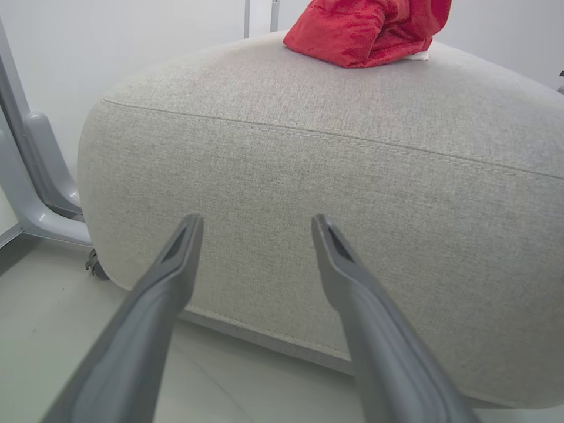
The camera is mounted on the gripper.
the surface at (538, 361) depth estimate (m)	0.227
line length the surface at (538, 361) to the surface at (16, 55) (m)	0.724
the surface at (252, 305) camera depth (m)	0.281
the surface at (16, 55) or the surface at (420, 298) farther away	surface at (16, 55)
